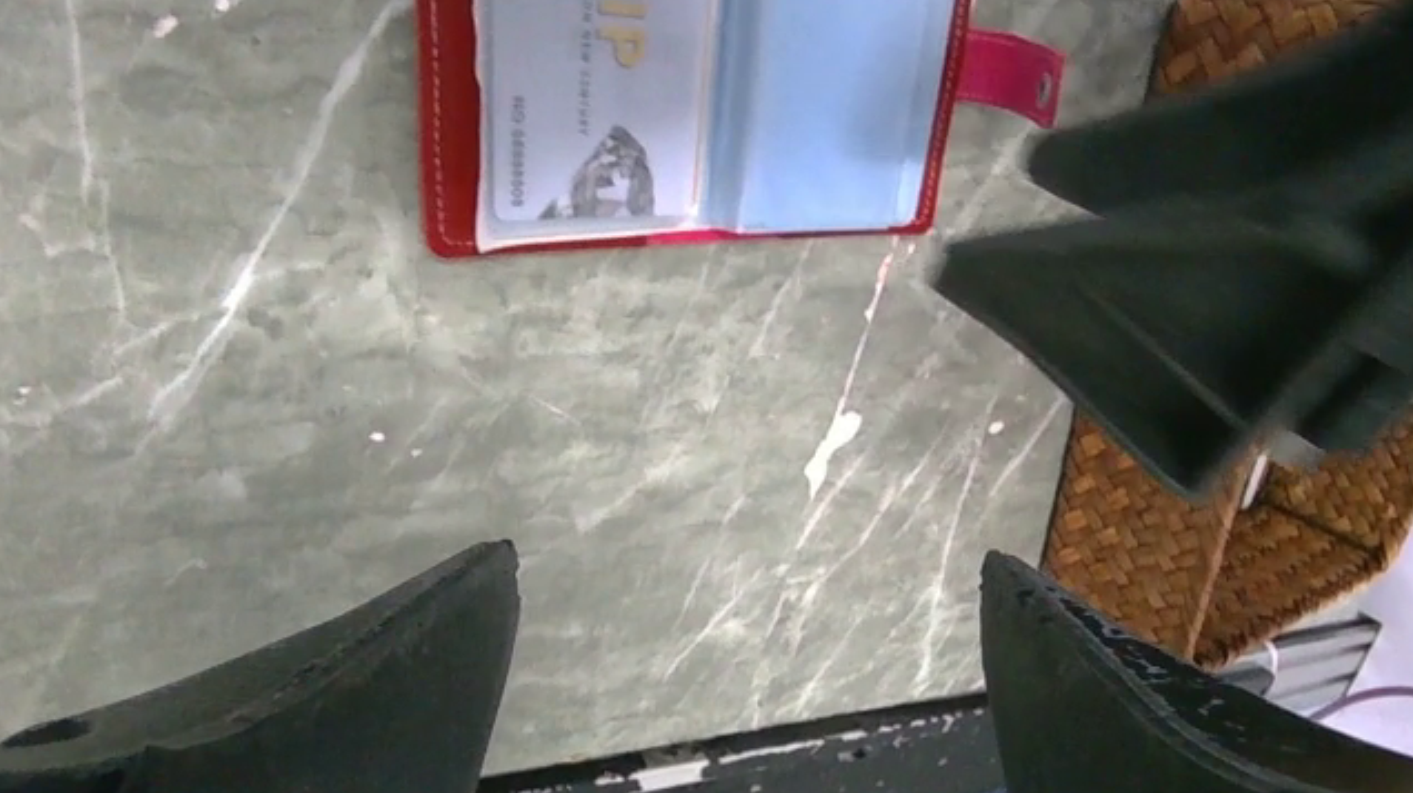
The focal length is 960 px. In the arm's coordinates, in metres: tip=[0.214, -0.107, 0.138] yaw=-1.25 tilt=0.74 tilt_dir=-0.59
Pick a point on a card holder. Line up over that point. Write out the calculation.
Card holder: pixel (789, 98)
Where the gripper would land: (461, 335)
Gap right in the picture ≈ 0.089 m
Gap up in the picture ≈ 0.054 m
Picture right, in the arm's axes = (cos(yaw), sin(yaw)) = (cos(-1.25), sin(-1.25)) = (0.315, -0.949)
Picture up, in the arm's axes = (-sin(yaw), cos(yaw)) = (0.949, 0.315)
Move = gap right · picture right + gap up · picture up = 0.089 · (0.315, -0.949) + 0.054 · (0.949, 0.315) = (0.079, -0.067) m
Goal = tip + move = (0.214, -0.107) + (0.079, -0.067) = (0.293, -0.174) m
Length of the move = √(0.079² + (-0.067)²) = 0.104 m
Lined up before the move (within 0.02 m)? 0.104 ≥ 0.02, so no
